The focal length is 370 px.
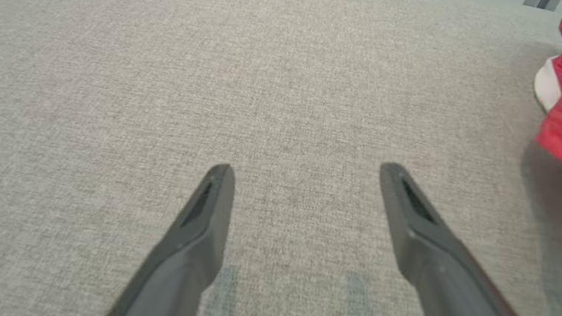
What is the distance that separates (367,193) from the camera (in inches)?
6.37

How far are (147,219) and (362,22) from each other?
0.20 m

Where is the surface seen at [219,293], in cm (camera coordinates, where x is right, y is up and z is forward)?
(-2.1, -4.7, 13.6)

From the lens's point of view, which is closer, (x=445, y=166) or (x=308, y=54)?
(x=445, y=166)

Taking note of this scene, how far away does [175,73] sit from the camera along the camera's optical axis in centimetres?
20.9

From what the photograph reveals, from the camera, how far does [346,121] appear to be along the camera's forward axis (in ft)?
0.62

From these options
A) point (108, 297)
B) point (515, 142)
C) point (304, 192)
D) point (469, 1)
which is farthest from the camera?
point (469, 1)

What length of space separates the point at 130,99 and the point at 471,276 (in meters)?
0.18

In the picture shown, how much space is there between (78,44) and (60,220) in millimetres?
124

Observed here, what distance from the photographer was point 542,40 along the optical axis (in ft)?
0.90

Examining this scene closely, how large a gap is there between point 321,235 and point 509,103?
0.484 ft

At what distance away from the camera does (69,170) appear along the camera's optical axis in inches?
6.51

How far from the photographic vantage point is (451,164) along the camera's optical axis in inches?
6.89

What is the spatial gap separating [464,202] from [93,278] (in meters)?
0.15

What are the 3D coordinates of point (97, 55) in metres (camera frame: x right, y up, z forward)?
(-0.106, 0.059, 0.219)

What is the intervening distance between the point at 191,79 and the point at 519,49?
0.24 m

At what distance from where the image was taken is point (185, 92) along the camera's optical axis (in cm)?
19.9

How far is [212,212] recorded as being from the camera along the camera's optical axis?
9.0cm

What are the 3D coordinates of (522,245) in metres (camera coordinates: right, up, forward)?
(0.101, -0.037, 0.150)

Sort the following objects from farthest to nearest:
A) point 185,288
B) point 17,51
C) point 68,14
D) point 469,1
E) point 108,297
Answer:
point 469,1 → point 68,14 → point 17,51 → point 108,297 → point 185,288

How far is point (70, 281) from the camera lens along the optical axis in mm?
137

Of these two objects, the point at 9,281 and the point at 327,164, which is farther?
the point at 327,164

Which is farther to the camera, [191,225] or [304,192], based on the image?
[304,192]
